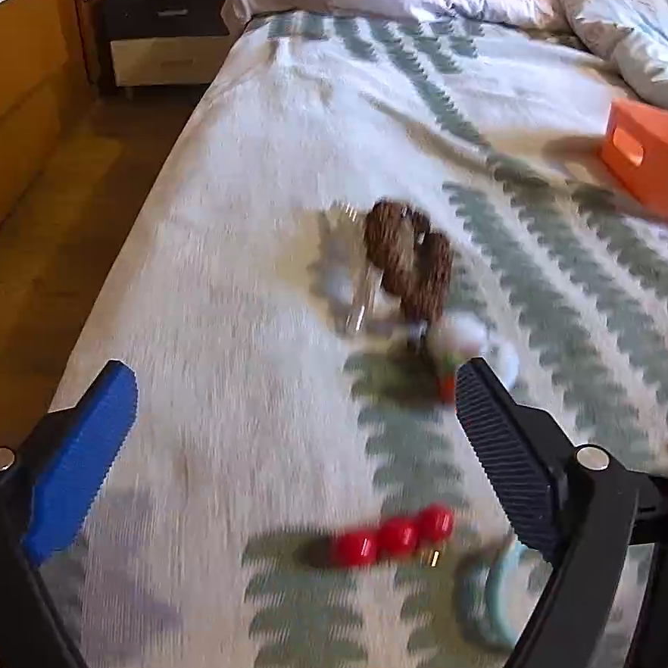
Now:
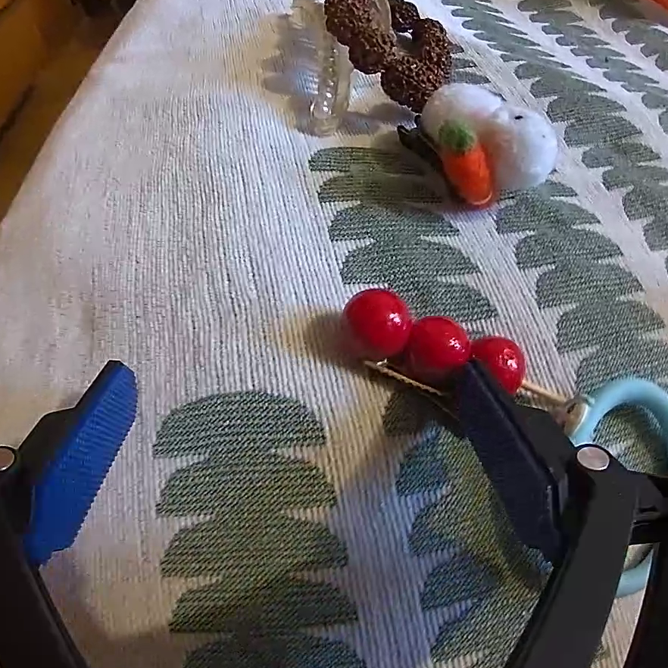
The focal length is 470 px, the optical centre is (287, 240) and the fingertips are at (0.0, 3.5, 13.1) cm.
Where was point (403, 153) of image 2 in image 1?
[410, 358]
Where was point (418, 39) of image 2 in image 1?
[428, 254]
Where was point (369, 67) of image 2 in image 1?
[394, 292]
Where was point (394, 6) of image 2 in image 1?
[415, 227]
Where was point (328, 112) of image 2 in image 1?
[360, 324]
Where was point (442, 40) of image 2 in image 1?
[446, 255]
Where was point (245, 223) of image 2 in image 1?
[301, 416]
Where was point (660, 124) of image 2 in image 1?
[607, 326]
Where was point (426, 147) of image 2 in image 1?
[427, 360]
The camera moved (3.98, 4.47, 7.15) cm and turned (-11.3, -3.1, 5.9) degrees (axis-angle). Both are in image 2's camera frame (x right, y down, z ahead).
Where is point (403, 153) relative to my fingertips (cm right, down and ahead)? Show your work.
Match in image 1: (410, 358)
Lens distortion: too large to triangulate
Estimated depth ≈ 18.3 cm
Right of the camera ≈ 4.7 cm
Down from the camera ≈ -3.5 cm
Offset = (right, down, depth) − fingertips = (4.7, -3.5, 18.3) − (0.0, 3.5, 13.1) = (4.7, -7.0, 5.2) cm
Between the fingers? no
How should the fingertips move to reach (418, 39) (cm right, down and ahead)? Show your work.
Match in image 1: (428, 254)
Lens distortion: too large to triangulate
Estimated depth ≈ 22.7 cm
Right of the camera ≈ 7.0 cm
Down from the camera ≈ -10.7 cm
Offset = (right, down, depth) − fingertips = (7.0, -10.7, 22.7) − (0.0, 3.5, 13.1) = (7.0, -14.2, 9.6) cm
Between the fingers? no
